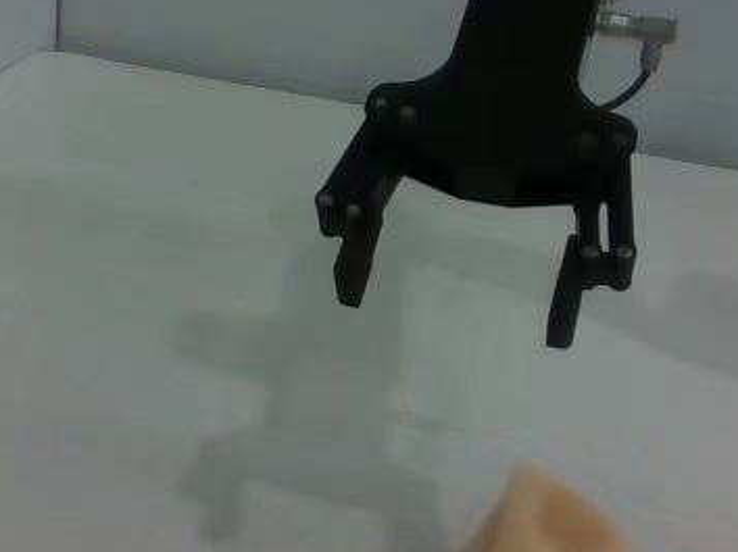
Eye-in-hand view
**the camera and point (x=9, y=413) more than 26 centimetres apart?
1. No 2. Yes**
2.

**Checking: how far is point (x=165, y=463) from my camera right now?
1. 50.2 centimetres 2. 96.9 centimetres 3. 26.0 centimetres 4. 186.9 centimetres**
1.

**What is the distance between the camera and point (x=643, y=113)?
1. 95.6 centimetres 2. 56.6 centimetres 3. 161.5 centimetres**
1.

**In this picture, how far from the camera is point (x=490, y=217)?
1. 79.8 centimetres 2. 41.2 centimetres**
1.

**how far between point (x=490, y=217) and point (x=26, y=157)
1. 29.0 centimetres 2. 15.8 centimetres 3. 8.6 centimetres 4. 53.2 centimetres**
1.

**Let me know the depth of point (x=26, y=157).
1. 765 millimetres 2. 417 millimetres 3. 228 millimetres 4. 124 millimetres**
1.

